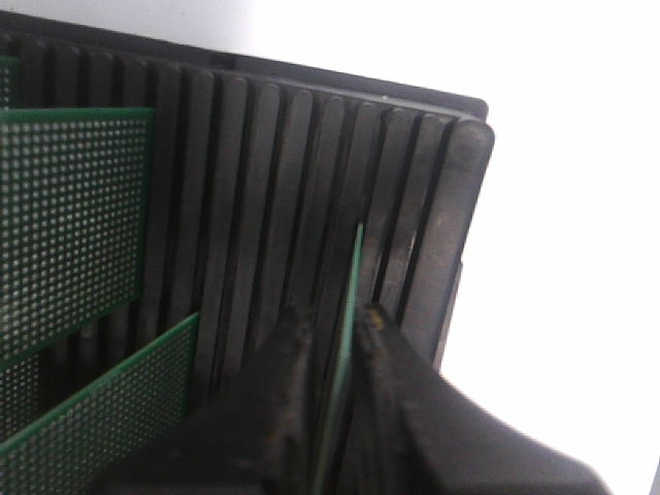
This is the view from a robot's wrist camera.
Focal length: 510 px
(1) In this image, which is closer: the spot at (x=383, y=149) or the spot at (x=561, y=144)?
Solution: The spot at (x=383, y=149).
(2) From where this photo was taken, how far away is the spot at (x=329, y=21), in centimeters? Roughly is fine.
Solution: About 17 centimeters.
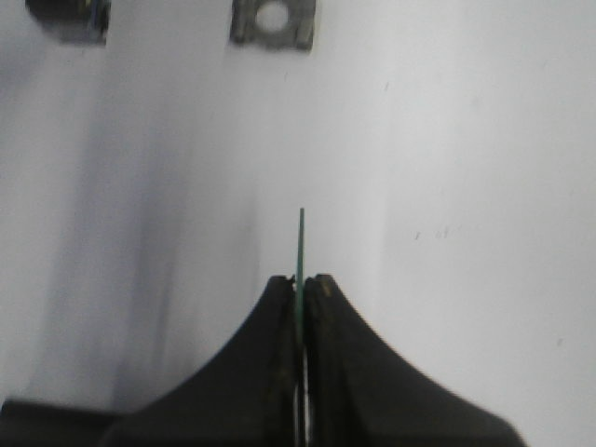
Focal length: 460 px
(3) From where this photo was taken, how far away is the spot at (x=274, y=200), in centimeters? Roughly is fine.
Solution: About 27 centimeters.
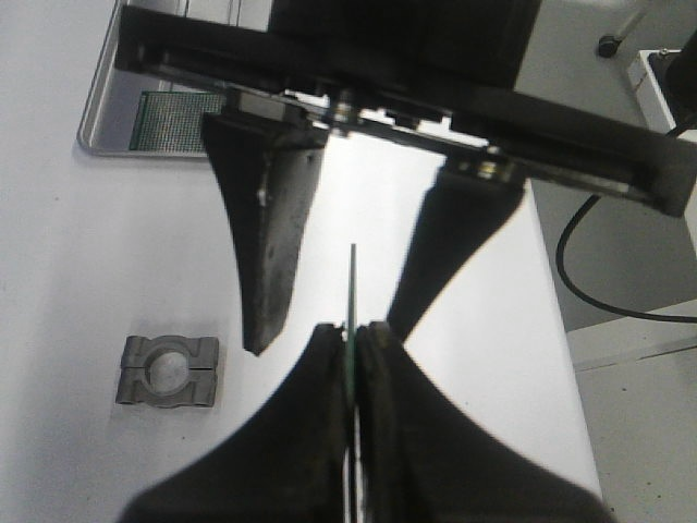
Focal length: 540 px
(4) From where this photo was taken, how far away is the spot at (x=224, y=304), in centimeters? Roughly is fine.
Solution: About 33 centimeters.
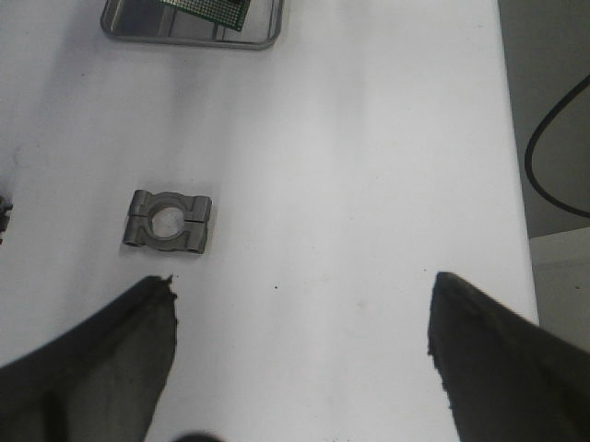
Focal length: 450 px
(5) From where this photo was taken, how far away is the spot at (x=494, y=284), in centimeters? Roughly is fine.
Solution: About 29 centimeters.
